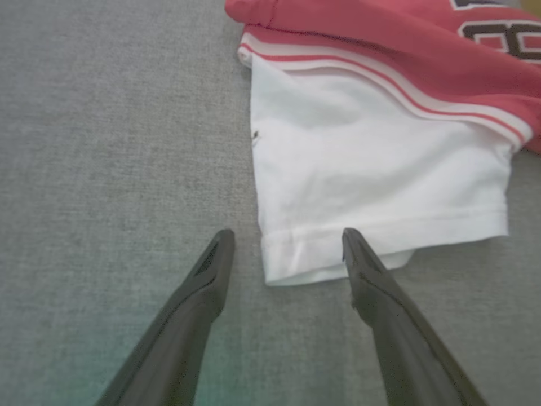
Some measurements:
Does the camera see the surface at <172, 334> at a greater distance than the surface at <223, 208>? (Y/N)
N
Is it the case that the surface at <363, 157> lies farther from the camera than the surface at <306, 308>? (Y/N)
Y
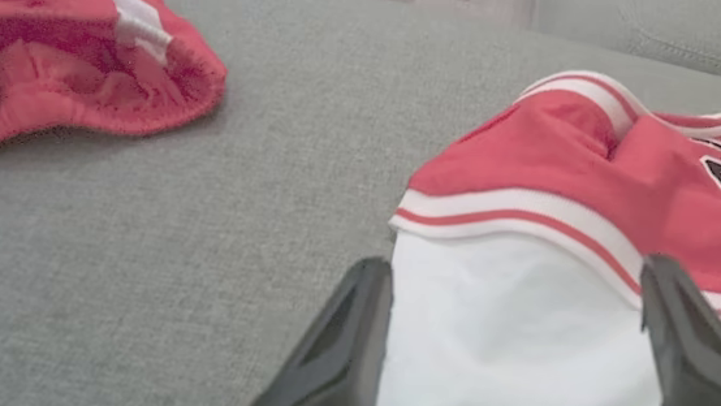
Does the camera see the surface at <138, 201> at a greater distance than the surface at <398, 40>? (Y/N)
N
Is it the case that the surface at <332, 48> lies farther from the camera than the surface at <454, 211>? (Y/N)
Y
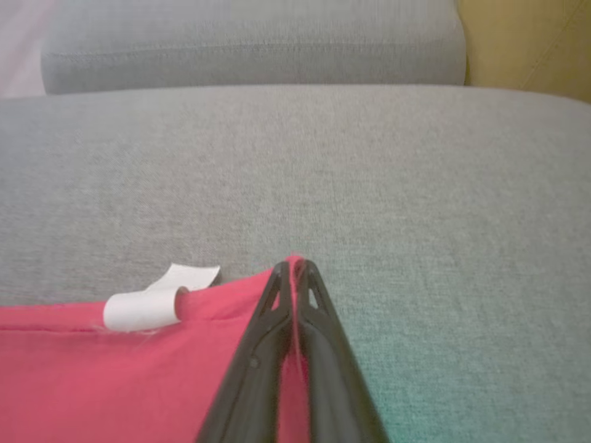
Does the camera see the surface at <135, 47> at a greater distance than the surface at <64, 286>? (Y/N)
Y
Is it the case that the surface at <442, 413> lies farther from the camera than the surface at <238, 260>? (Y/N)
N
